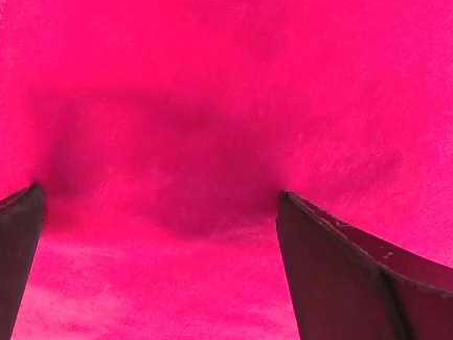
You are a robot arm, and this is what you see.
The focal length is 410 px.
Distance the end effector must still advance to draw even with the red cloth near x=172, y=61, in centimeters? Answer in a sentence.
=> For the fingertips to be even with the red cloth near x=172, y=61, the arm must advance 2.3 centimeters.
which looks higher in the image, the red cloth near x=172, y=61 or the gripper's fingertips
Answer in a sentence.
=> In the image, the red cloth near x=172, y=61 appears higher than the gripper's fingertips.
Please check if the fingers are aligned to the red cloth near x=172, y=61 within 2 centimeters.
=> nope
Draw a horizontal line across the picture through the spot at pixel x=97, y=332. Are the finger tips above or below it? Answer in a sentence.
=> In the picture, the finger tips are above the spot at pixel x=97, y=332.
